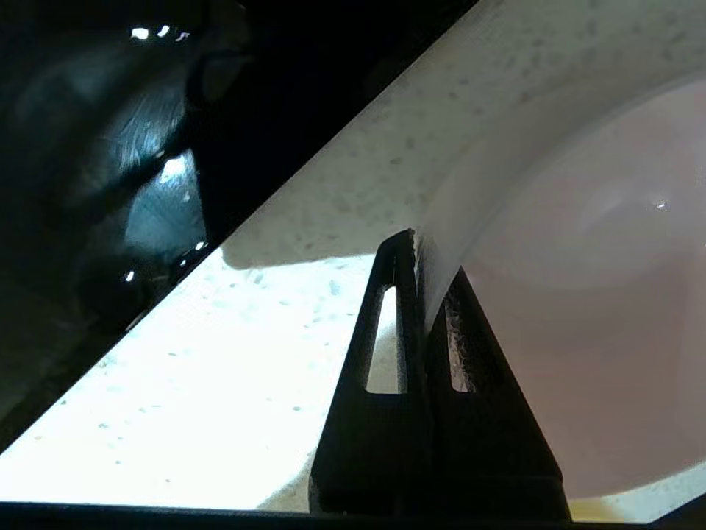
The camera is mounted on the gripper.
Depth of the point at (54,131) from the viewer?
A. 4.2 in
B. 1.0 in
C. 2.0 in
A

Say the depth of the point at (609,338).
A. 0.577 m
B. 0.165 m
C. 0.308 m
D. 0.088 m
B

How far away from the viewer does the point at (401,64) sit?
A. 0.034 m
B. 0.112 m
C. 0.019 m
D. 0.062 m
B

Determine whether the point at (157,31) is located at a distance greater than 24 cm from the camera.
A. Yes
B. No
B

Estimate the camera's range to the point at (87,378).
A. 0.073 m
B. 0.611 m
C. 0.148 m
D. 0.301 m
C

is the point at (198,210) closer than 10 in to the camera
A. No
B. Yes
B

